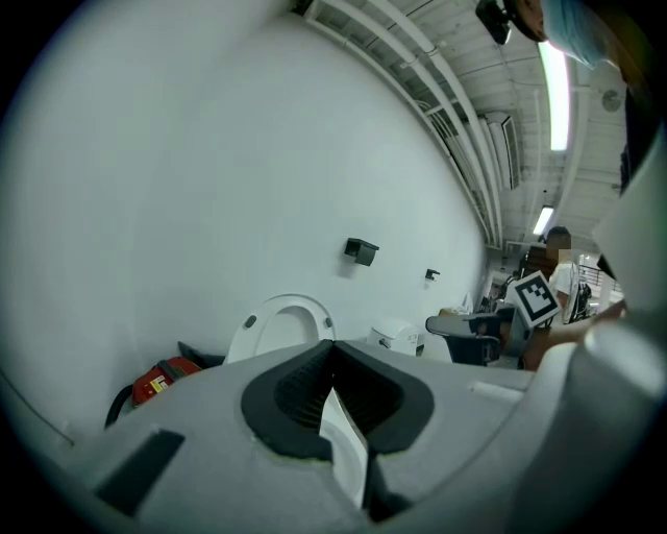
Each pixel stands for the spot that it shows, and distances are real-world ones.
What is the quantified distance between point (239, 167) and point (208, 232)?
31.6 cm

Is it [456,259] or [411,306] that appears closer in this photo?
[411,306]

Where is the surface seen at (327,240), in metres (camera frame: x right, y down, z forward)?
(-0.033, -0.136, 0.880)

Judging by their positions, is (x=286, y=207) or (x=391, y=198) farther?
(x=391, y=198)

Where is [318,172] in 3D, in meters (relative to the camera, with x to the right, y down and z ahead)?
(-0.081, -0.493, 0.773)

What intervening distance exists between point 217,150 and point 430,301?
2353 millimetres

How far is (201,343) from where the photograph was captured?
0.60m

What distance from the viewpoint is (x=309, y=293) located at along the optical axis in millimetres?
880

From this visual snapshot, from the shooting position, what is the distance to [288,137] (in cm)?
65.0

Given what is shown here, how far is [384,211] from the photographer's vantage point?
42.00 inches

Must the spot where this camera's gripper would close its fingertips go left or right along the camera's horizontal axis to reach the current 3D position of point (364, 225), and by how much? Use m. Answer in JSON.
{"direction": "right", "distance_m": 0.190}

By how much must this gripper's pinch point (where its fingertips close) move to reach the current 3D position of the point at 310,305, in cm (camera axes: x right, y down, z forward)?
(-8.9, 8.7, 42.1)

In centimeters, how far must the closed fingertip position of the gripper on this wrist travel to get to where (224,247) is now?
71.9

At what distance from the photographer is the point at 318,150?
745 millimetres

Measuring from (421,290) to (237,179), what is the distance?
5.975 ft

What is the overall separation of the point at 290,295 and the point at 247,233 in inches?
15.31

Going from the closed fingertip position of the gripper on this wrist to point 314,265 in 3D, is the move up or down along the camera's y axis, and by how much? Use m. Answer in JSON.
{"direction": "up", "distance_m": 0.048}

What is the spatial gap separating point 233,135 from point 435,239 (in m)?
1.90

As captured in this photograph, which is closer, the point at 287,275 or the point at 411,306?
the point at 287,275

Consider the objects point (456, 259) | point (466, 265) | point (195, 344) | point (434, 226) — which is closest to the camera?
point (195, 344)

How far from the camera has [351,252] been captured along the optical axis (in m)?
0.92

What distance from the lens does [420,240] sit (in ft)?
4.55

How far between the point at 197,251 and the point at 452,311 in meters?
2.88

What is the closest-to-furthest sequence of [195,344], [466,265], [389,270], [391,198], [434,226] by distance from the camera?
[195,344] → [391,198] → [389,270] → [434,226] → [466,265]

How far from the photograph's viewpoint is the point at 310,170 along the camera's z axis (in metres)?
0.75

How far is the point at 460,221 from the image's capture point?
1954 millimetres

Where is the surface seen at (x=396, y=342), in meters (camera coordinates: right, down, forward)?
(0.384, 0.478, 0.869)
